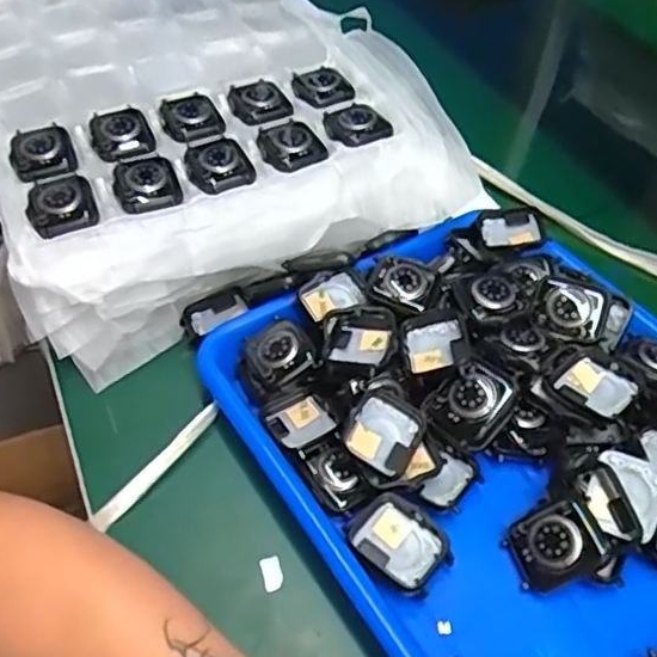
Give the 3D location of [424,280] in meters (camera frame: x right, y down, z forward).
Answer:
(0.057, -0.029, 0.421)

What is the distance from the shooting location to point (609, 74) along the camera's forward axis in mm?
936

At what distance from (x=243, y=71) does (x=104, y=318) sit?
0.213 metres

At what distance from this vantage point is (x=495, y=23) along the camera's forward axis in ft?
3.096

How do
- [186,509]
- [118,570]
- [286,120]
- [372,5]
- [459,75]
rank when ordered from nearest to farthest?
[118,570] → [186,509] → [286,120] → [372,5] → [459,75]

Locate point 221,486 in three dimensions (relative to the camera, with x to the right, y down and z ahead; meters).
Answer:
(-0.059, 0.087, 0.387)

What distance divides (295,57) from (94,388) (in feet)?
0.921

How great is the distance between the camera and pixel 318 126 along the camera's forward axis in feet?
1.540

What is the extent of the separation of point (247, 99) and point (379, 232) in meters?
0.135

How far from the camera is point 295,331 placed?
0.419 meters

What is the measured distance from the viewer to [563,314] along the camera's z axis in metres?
0.413

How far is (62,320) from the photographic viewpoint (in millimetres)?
411

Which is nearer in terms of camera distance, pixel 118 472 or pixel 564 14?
pixel 118 472

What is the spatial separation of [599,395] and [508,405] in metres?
0.054

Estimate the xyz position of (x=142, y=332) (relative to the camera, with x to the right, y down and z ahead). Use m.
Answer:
(-0.116, 0.003, 0.437)

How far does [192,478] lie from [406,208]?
21.7 cm

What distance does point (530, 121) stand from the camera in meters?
1.056

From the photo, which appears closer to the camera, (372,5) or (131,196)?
(131,196)

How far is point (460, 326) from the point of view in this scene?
404 mm

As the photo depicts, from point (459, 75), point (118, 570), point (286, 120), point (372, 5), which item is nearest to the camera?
point (118, 570)

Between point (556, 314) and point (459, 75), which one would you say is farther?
point (459, 75)

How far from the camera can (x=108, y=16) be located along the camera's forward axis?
22.13 inches

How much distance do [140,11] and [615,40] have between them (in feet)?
2.095
